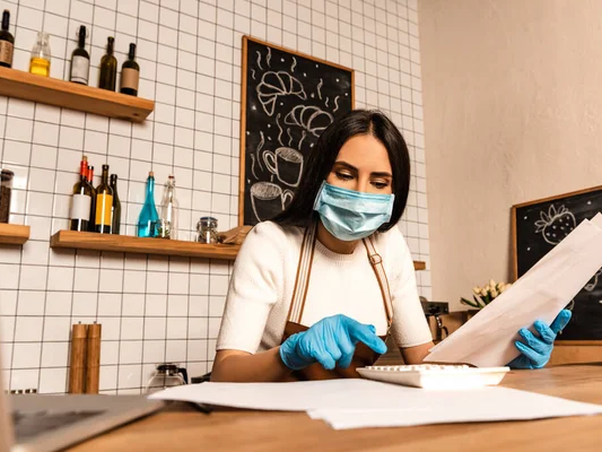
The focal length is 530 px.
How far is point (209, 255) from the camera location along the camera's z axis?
2224mm

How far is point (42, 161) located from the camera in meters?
2.05

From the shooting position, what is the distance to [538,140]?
2438 millimetres

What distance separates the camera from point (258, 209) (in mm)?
2505

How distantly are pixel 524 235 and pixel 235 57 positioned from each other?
5.35 feet

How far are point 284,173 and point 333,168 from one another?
1272mm

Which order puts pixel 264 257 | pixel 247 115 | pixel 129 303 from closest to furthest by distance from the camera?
pixel 264 257 → pixel 129 303 → pixel 247 115

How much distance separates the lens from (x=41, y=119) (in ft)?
6.82

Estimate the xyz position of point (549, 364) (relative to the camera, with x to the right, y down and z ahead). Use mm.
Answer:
(1034, 576, 2165)

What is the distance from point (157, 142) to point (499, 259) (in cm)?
170

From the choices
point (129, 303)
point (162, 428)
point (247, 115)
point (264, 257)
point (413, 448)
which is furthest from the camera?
point (247, 115)

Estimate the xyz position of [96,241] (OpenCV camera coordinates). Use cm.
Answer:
(-74, 6, 193)

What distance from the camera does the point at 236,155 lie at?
2.49m

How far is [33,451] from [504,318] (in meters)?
0.89

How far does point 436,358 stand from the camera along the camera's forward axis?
962mm

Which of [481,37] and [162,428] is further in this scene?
[481,37]

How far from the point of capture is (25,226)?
1843 mm

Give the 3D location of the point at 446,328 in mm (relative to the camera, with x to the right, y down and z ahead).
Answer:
(744, 522, 2667)

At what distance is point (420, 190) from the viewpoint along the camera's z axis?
3104 millimetres

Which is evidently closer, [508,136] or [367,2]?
[508,136]

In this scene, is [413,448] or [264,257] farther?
[264,257]

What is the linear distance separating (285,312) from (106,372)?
1049mm

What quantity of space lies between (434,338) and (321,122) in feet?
4.13
